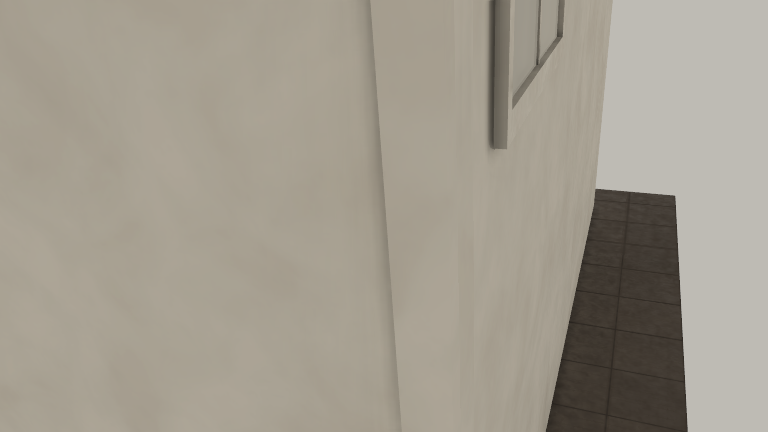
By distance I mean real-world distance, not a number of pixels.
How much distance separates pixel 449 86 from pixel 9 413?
1.386m

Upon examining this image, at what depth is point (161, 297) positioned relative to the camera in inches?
41.56

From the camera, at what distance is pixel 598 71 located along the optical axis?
311.0cm

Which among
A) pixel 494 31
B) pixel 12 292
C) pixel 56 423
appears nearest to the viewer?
pixel 494 31

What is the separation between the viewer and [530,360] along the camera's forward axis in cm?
168.4

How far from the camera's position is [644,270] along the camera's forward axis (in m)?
3.451

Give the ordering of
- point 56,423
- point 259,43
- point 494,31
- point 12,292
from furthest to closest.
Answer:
1. point 56,423
2. point 12,292
3. point 494,31
4. point 259,43

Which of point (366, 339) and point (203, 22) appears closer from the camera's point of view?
point (203, 22)

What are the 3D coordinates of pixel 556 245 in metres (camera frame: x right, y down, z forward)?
(0.571, 0.098, 2.025)

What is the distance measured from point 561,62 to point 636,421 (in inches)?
62.75

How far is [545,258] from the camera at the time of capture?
1758mm

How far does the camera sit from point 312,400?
3.361ft

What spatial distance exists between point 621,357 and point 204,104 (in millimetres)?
2512

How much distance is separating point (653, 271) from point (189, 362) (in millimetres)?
2986

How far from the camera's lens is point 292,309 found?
94.9cm

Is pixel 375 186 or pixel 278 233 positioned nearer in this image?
pixel 375 186

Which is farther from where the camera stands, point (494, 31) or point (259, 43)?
point (494, 31)

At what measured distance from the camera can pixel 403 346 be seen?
84.2 cm

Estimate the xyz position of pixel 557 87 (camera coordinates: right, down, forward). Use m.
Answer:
(0.450, -0.333, 1.586)

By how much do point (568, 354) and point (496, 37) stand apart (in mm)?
2318

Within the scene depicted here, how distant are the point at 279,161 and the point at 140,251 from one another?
35.2 cm

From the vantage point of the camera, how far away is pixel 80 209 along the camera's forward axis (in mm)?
1035

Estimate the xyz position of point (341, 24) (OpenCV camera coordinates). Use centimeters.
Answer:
(-5.0, -22.4, 71.4)
